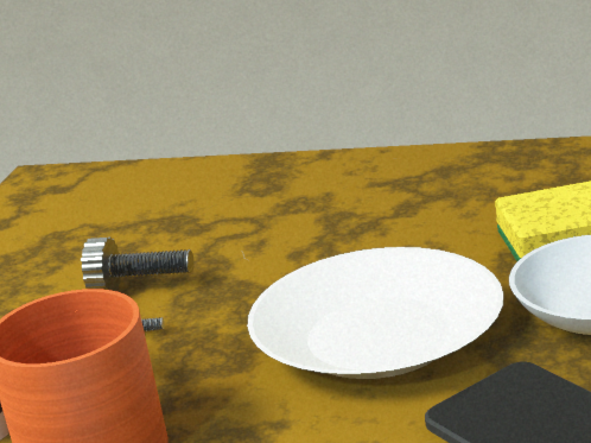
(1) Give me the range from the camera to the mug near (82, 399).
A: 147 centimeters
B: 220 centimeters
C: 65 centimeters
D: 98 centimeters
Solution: C
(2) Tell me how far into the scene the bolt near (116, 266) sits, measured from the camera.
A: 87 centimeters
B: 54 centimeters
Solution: A
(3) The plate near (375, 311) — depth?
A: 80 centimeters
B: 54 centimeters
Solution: A
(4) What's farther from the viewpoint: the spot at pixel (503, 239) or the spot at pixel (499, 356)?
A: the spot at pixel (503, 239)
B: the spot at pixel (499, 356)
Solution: A
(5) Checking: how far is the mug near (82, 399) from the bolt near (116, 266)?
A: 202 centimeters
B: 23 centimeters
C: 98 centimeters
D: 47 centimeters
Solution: B
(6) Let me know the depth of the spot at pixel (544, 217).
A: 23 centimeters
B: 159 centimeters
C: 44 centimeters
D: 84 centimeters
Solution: D
